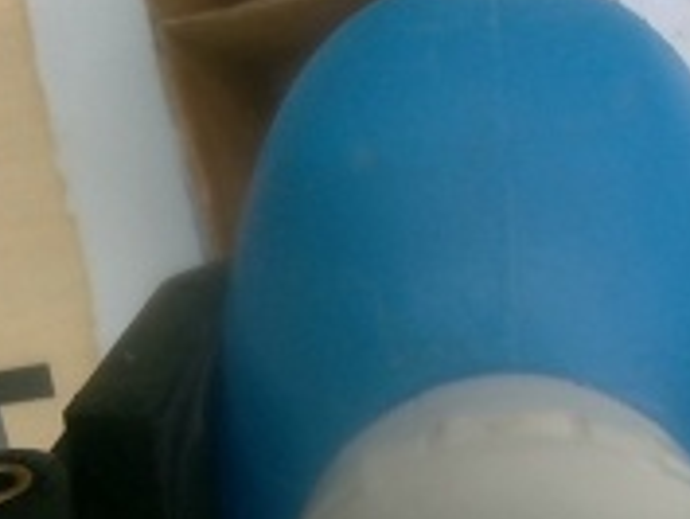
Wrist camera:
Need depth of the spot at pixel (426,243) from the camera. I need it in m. 0.077 m
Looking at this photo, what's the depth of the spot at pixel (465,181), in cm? 7.8 cm
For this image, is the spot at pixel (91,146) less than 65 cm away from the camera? yes
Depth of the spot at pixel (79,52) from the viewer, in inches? 19.1 in
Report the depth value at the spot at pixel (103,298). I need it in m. 0.498 m
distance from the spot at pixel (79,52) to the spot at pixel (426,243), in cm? 45.3 cm
